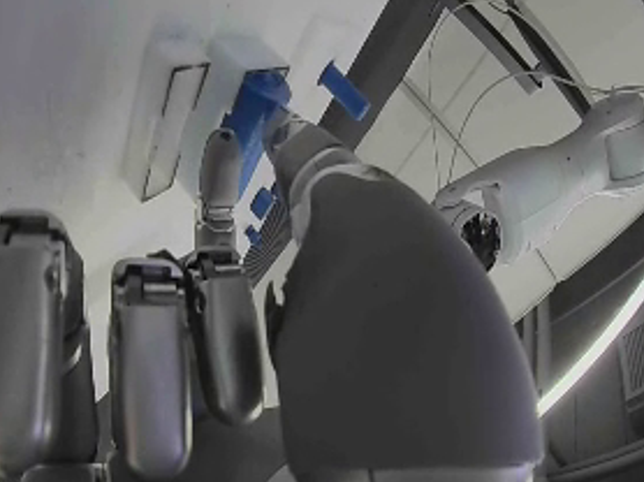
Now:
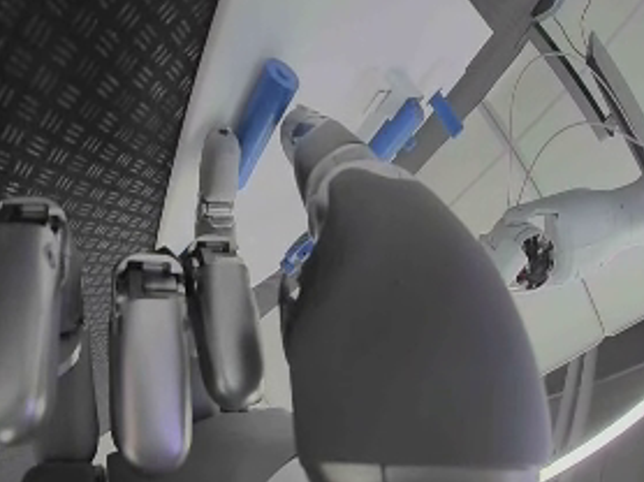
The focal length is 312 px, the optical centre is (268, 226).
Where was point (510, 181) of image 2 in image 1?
[439, 157]
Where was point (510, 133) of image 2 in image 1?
[434, 106]
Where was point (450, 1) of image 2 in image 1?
out of view
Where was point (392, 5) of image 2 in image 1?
out of view
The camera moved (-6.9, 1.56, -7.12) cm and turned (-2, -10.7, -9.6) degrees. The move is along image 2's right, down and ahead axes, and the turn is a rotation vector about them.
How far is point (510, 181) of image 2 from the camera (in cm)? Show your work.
Same point in image 1: (439, 157)
Lens distortion: too large to triangulate
Depth by eye ~ 127.4 cm
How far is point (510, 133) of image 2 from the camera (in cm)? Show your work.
Same point in image 1: (434, 106)
Lens distortion: too large to triangulate
Depth by eye ~ 119.0 cm
